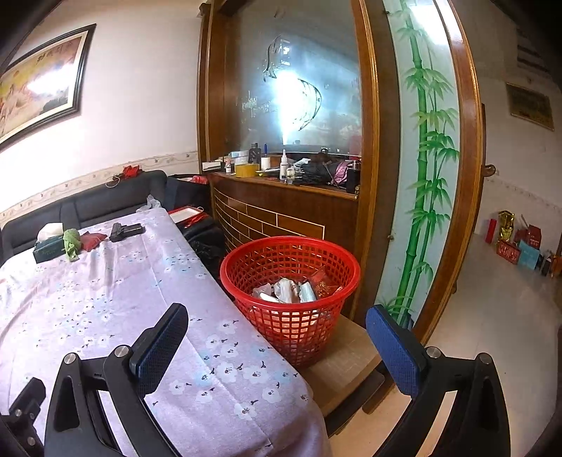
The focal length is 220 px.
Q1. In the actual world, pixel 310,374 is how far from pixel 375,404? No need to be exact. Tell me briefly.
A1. A straight line from pixel 310,374 to pixel 375,404 would be 50cm long.

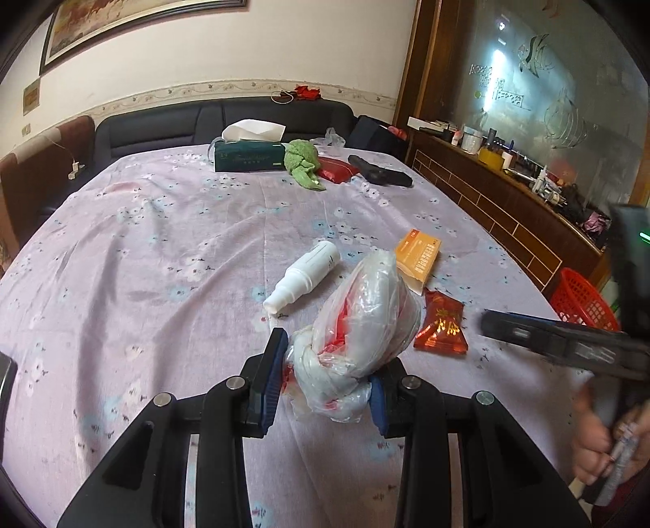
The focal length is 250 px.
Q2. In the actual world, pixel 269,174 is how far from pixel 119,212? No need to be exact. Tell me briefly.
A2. A straight line from pixel 269,174 to pixel 119,212 would be 29cm long.

